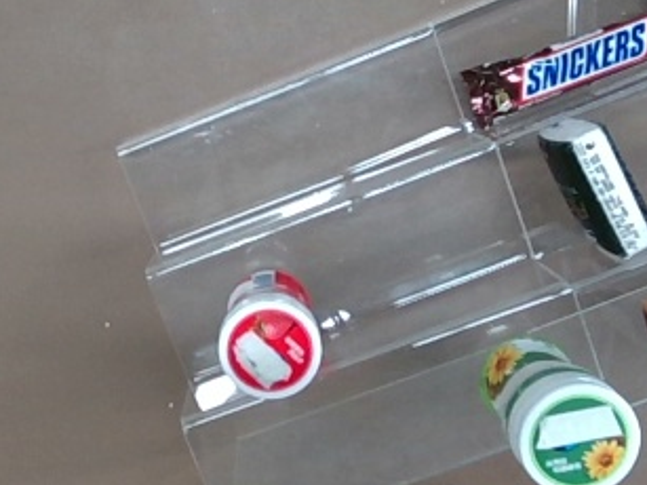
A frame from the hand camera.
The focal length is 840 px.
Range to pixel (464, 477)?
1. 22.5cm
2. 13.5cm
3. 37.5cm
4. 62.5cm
4
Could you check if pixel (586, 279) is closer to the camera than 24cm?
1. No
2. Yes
1
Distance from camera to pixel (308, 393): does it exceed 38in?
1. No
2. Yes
1
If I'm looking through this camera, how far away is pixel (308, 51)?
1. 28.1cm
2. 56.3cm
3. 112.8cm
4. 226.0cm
2
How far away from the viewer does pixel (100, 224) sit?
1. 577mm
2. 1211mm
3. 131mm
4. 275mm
1
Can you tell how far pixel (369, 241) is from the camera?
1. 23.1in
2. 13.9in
1
